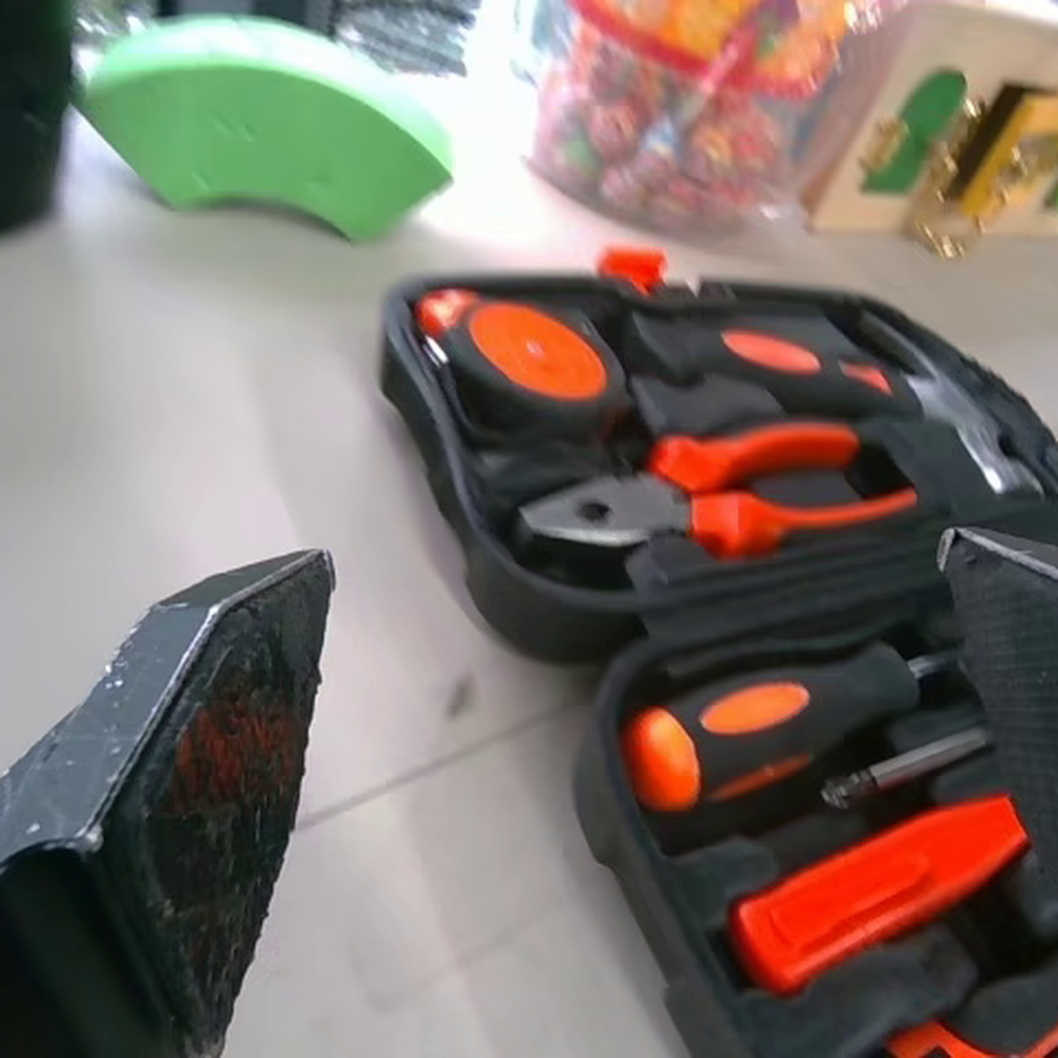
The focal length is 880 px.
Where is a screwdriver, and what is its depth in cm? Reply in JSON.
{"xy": [741, 732], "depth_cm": 19.4}
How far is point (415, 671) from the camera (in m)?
0.21
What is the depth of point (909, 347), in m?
0.37
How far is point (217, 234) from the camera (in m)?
0.33
